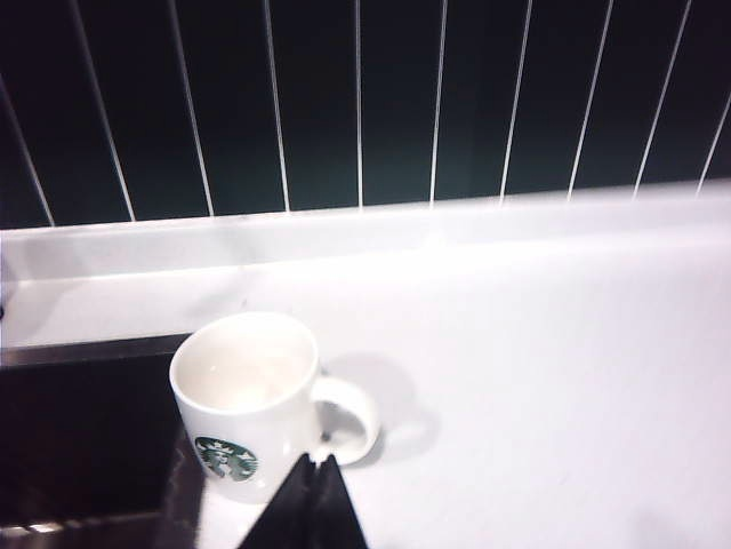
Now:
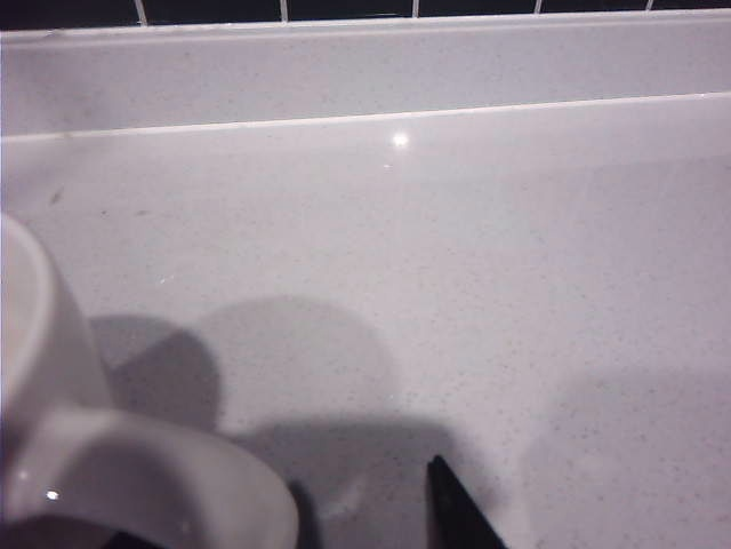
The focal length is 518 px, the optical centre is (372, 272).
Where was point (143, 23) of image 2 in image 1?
[287, 210]
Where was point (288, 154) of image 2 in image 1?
[361, 278]
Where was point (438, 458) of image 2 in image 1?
hidden
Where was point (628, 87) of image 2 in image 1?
[565, 235]
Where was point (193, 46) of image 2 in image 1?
[313, 222]
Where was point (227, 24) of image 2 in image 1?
[330, 208]
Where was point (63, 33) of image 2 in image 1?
[247, 216]
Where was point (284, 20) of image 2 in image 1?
[360, 205]
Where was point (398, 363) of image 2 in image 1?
[420, 385]
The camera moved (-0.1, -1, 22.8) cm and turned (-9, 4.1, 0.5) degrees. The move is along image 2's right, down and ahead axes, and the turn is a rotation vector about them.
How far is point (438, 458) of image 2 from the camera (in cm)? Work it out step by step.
Match in image 1: hidden, so can't triangulate
Estimated depth ≈ 15.7 cm
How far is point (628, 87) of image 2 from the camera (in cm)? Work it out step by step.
Match in image 1: (565, 235)
Lens distortion: small
Without the rotation = (565, 235) rotated by (9, -4.1, -0.5) degrees = (527, 152)
Parallax in x = 527 - 628 = -101 px
Pixels from centre = 527 - 372 = 155 px
Depth = (focal length × move right - pixels from centre × move ahead) / parallax = (518 × (-0.1) - 155 × 22.8) / (-101) = (-51.8 - 3534) / (-101) = -3585.8 / (-101) = 35.5 cm
